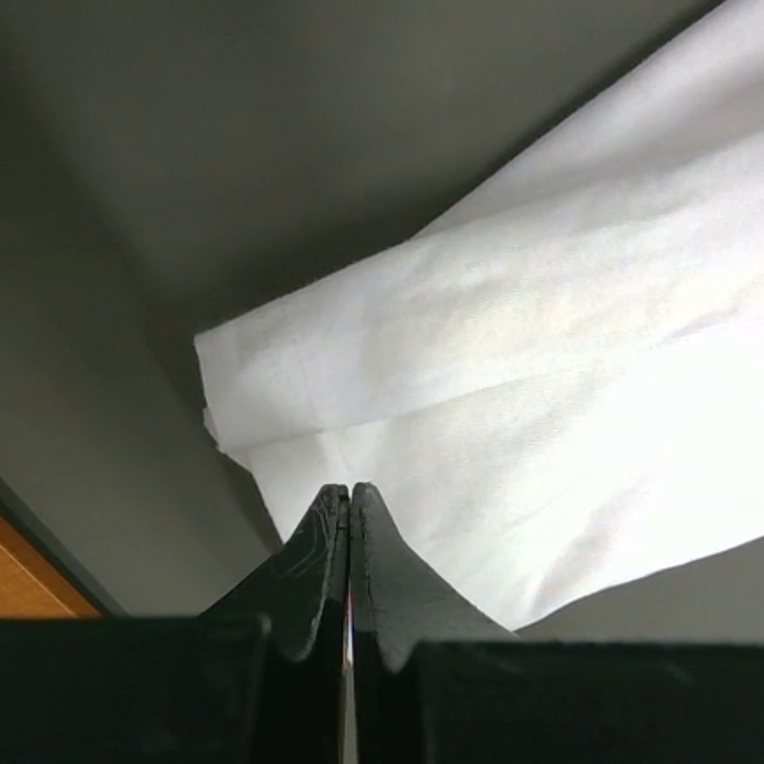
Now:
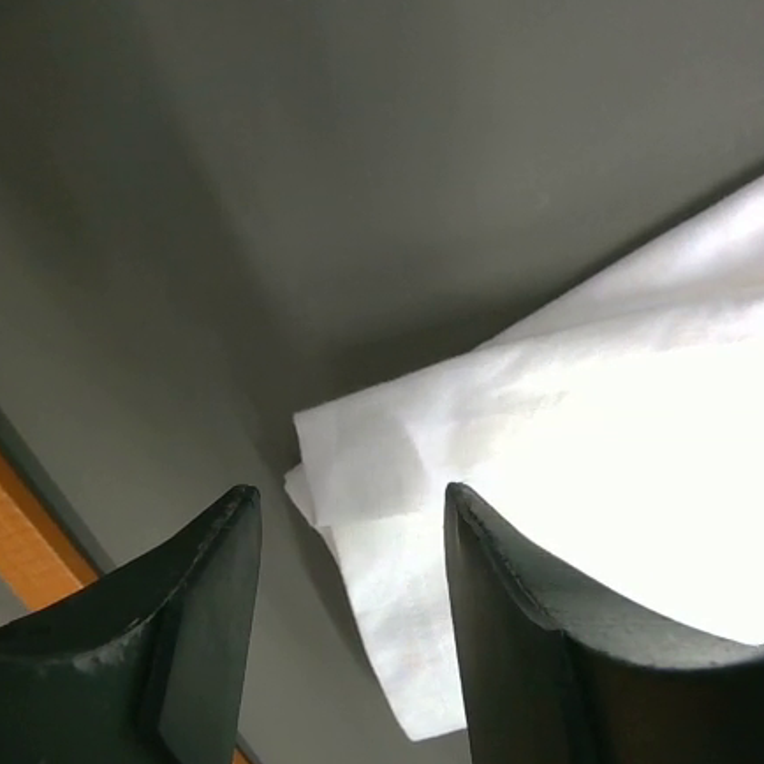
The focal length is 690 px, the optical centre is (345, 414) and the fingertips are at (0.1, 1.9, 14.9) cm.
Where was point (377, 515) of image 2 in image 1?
[287, 436]
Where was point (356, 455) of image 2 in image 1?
[260, 374]
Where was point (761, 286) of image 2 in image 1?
[684, 152]
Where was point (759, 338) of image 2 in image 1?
[685, 209]
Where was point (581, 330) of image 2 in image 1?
[497, 217]
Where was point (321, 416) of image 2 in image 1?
[221, 336]
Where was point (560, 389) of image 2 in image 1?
[476, 285]
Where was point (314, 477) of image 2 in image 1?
[216, 402]
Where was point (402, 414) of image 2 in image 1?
[308, 326]
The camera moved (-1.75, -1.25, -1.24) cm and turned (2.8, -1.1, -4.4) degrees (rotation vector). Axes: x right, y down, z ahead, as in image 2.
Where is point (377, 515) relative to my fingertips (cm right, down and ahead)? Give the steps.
In image 1: (287, 436)
Lens distortion: small
Without the rotation = (287, 436) rotated by (-2.8, 1.1, 4.4) degrees = (297, 466)
Parallax in x = 297 - 377 = -80 px
Pixels from centre = 297 - 345 = -48 px
Depth = (focal length * move right - pixels from centre * move ahead) / parallax = (690 * (-1.75) - (-48) * (-1.24)) / (-80) = (-1207.5 - 59.52) / (-80) = -1267.02 / (-80) = 15.8 cm
Right of the camera = (x - centre x) * depth / focal length = (377 - 345) * 15.8 / 690 = 0.7 cm
Down from the camera = (y - centre y) * depth / focal length = (515 - 414) * 15.8 / 690 = 2.3 cm
Offset = (right, down, depth) - fingertips = (0.7, 2.3, 15.8) - (0.1, 1.9, 14.9) = (0.6, 0.4, 0.9) cm
Would closing now pinch that exact spot? maybe
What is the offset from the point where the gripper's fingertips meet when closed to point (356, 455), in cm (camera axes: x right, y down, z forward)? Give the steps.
In image 1: (260, 374)
Lens distortion: small
Without the rotation = (260, 374) rotated by (-2.8, 1.1, 4.4) degrees = (276, 402)
Parallax in x = 276 - 356 = -80 px
Pixels from centre = 276 - 345 = -69 px
Depth = (focal length * move right - pixels from centre * move ahead) / parallax = (690 * (-1.75) - (-69) * (-1.24)) / (-80) = (-1207.5 - 85.56) / (-80) = -1293.06 / (-80) = 16.2 cm
Right of the camera = (x - centre x) * depth / focal length = (356 - 345) * 16.2 / 690 = 0.3 cm
Down from the camera = (y - centre y) * depth / focal length = (455 - 414) * 16.2 / 690 = 1.0 cm
Offset = (right, down, depth) - fingertips = (0.3, 1.0, 16.2) - (0.1, 1.9, 14.9) = (0.2, -0.9, 1.3) cm
Would closing now pinch that exact spot? no
